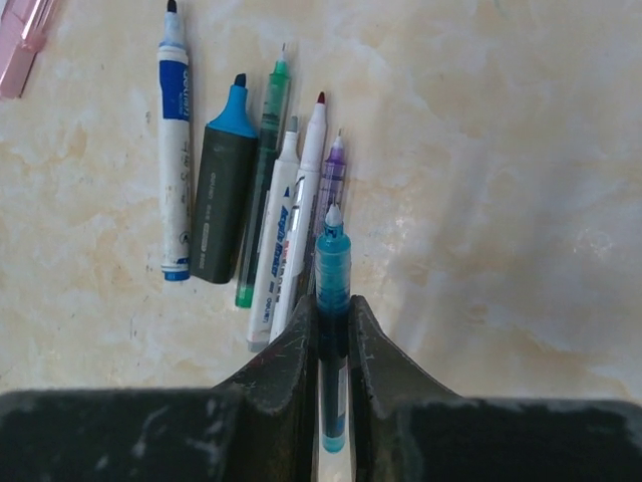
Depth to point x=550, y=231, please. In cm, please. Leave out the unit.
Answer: 15.9
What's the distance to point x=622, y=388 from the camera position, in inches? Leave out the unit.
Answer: 6.0
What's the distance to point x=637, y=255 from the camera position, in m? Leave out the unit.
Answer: 0.147
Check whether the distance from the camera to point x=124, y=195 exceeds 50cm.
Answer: No.
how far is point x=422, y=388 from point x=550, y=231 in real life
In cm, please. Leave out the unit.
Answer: 11.4
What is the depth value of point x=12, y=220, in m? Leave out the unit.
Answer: 0.301
